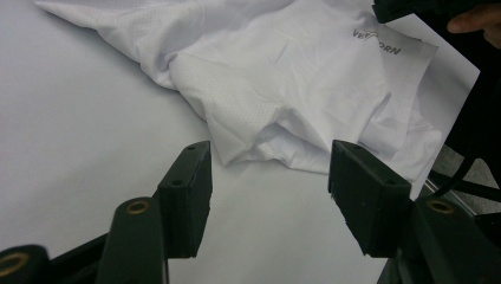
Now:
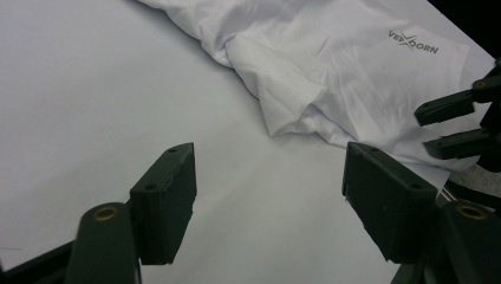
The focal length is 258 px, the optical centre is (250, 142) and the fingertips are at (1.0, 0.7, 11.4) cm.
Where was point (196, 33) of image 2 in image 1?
[133, 55]
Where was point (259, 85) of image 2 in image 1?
[205, 112]
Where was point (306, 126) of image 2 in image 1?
[262, 154]
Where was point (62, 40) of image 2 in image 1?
out of view
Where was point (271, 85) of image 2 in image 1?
[217, 112]
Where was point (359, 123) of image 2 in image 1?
[327, 137]
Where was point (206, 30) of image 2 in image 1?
[143, 51]
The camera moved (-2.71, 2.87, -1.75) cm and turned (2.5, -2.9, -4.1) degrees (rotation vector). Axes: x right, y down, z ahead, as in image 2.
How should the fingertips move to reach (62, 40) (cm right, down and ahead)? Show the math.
Same point in image 1: out of view, so can't triangulate
Depth ≈ 18.3 cm
Right of the camera ≈ -13.6 cm
Down from the camera ≈ -7.3 cm
From the fingertips = (right, down, depth) - fingertips = (-13.6, -7.3, 18.3) - (1.0, 0.7, 11.4) = (-14.6, -8.0, 6.9) cm
If I closed now, would that point be between the fingertips? no
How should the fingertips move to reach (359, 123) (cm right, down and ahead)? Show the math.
Same point in image 1: (327, 137)
Lens distortion: small
Without the rotation = (327, 137) rotated by (-2.5, 2.9, 4.1) degrees = (341, 154)
Disparity in y = 154 - 123 = 31 px
Pixels from centre = 154 - 142 = 12 px
Depth = (focal length · move down - pixels from centre · move ahead) / disparity = (258 · 2.87 - 12 · (-1.75)) / 31 = (740.46 - (-21)) / 31 = 761.46 / 31 = 24.6 cm
Right of the camera = (x - centre x) · depth / focal length = (359 - 250) · 24.6 / 258 = 10.4 cm
Down from the camera = (y - centre y) · depth / focal length = (123 - 142) · 24.6 / 258 = -1.8 cm
From the fingertips = (right, down, depth) - fingertips = (10.4, -1.8, 24.6) - (1.0, 0.7, 11.4) = (9.4, -2.5, 13.2) cm
If I closed now, would that point be between the fingertips? no
